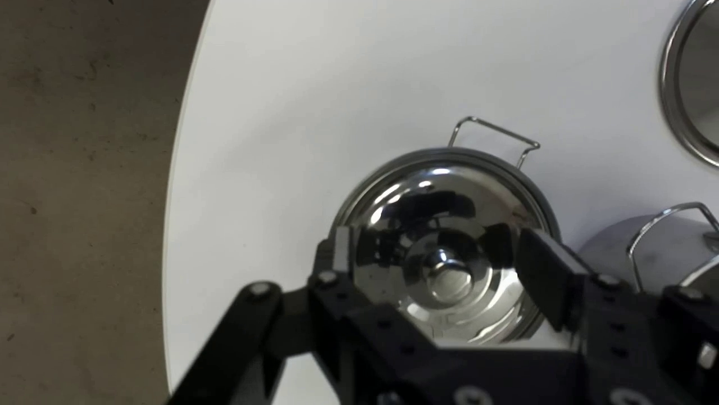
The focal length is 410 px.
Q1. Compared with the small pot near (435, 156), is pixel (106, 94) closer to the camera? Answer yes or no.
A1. no

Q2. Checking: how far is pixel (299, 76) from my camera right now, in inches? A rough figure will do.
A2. 8 inches

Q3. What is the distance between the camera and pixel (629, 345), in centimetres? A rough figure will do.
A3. 9 centimetres

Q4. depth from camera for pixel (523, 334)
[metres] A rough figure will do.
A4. 0.18 metres

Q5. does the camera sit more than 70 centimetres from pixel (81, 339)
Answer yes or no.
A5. yes

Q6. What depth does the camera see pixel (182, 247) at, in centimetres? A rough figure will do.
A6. 22 centimetres

